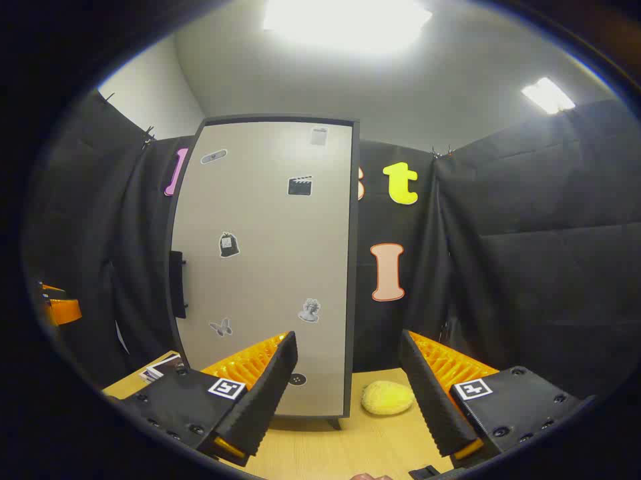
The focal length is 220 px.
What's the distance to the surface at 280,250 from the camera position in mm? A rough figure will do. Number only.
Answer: 387
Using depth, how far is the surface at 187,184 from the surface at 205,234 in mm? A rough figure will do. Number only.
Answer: 138
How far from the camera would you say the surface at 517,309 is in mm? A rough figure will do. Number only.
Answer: 450
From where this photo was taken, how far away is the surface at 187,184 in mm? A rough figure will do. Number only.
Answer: 383
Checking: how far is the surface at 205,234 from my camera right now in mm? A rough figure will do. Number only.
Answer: 378
